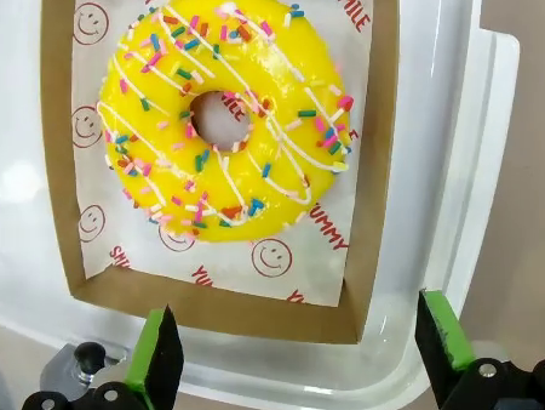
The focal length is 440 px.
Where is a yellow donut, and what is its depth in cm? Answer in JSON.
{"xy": [234, 41], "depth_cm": 13.1}
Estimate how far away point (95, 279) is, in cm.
19.0
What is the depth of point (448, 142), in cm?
15.2
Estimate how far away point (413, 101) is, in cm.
15.5
